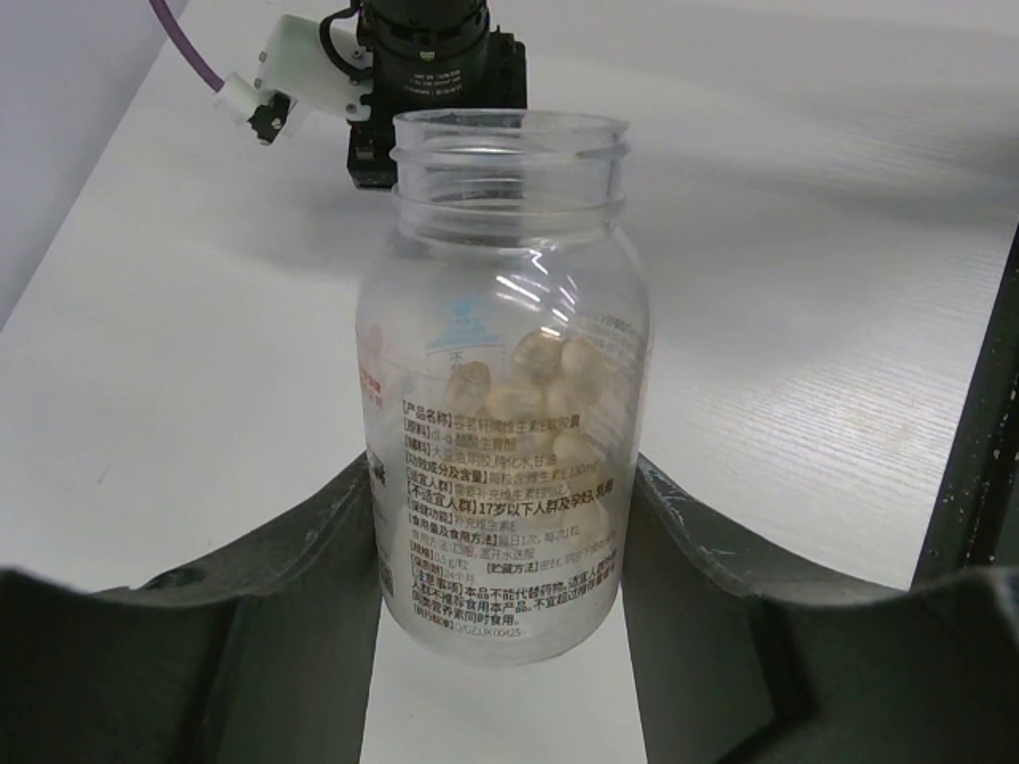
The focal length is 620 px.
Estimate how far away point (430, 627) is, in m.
0.113
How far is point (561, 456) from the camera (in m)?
0.098
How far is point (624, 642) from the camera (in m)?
0.351
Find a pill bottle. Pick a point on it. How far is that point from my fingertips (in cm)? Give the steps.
Where the fingertips would meet: pixel (507, 461), depth: about 14.9 cm
Pill bottle: pixel (503, 317), depth: about 9.1 cm
Ahead = object depth - fingertip depth = 9.1 - 14.9 = -5.8 cm
Right of the fingertips: about 0.0 cm
Down from the fingertips: about -2.8 cm
Total distance = sqrt(ahead^2 + right^2 + down^2) = sqrt((-5.8)^2 + 0.0^2 + (-2.8)^2) = 6.4 cm
